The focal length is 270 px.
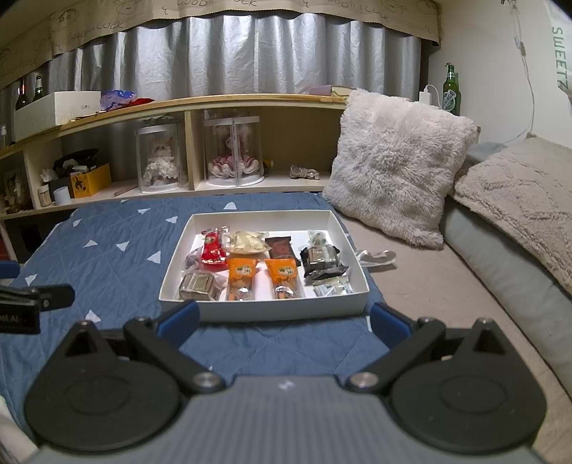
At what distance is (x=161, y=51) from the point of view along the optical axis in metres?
0.788

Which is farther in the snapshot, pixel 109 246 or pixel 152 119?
pixel 152 119

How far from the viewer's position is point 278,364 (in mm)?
315

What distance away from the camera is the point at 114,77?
769mm

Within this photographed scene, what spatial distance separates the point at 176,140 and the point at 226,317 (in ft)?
2.056

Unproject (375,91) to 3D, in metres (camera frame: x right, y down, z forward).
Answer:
(0.384, -0.656, 0.985)

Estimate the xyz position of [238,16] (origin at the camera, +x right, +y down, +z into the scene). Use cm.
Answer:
(-20.0, -91.9, 78.0)

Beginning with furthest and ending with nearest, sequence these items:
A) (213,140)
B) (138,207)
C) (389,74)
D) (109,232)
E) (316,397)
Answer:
(389,74), (213,140), (138,207), (109,232), (316,397)

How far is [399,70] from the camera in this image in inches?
38.39

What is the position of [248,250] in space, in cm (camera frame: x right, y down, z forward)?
(-7.2, 1.6, 48.6)

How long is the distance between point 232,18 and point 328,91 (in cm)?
55.4

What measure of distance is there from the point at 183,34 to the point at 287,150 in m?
0.697

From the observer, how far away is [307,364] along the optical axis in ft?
1.035

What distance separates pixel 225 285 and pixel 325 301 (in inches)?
6.40

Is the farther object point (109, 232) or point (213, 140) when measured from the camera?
point (213, 140)

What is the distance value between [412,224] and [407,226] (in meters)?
0.013

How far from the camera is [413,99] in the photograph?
106.2 centimetres

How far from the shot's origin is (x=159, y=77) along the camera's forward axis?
0.835 metres

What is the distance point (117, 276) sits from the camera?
0.395 m

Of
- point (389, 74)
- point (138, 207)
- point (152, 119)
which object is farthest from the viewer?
point (389, 74)

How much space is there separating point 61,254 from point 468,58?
1.567 meters

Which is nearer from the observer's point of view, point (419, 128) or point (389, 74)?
point (419, 128)

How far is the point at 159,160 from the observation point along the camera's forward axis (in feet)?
2.441
